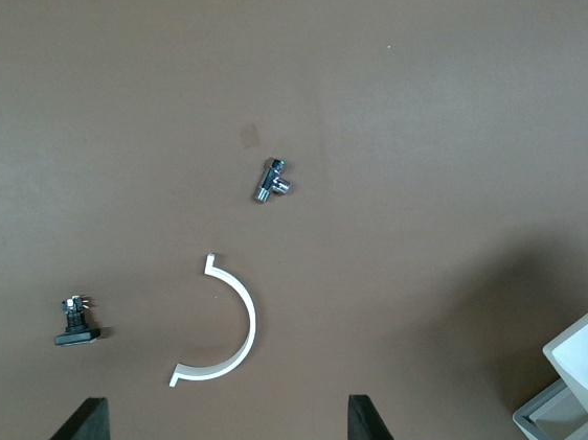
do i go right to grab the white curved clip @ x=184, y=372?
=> No.
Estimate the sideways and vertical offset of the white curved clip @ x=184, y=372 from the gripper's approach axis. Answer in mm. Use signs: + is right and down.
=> (-91, 142)
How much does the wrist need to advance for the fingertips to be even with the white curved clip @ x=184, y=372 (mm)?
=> 393
